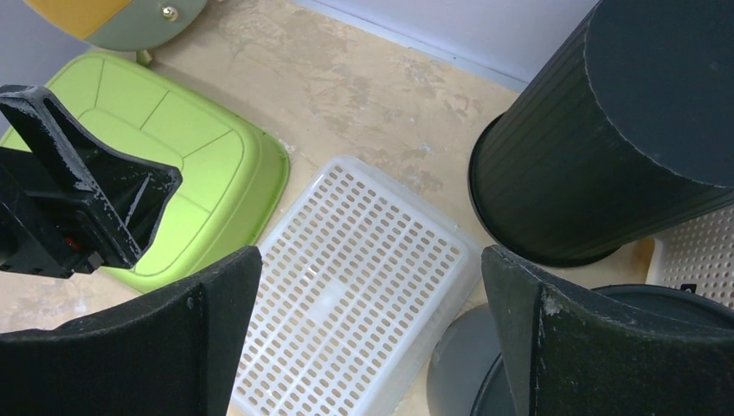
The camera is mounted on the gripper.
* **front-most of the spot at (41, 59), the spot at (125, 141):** The spot at (125, 141).
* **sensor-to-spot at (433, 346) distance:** 468 mm.
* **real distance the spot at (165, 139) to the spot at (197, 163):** 56 mm.
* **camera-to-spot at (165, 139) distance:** 467 mm.
